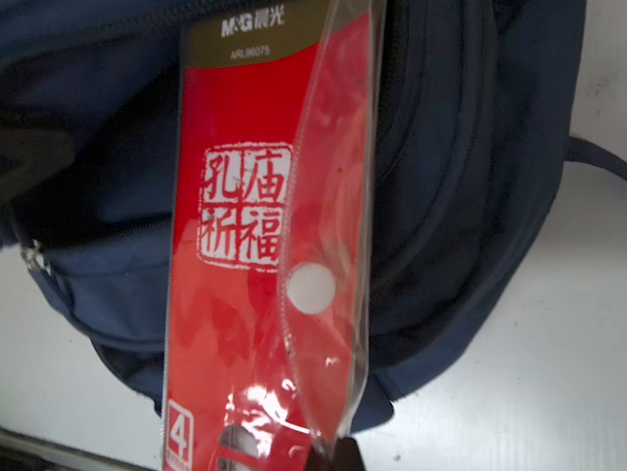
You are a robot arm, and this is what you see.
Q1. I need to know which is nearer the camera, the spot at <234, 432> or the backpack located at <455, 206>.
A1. spot at <234, 432>

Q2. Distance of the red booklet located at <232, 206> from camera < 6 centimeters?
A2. Nope.

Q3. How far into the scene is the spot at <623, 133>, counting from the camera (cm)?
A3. 23.1

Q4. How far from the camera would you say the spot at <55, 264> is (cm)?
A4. 18.4

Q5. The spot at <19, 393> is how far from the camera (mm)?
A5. 384

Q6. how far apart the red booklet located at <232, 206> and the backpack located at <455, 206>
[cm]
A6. 9.7

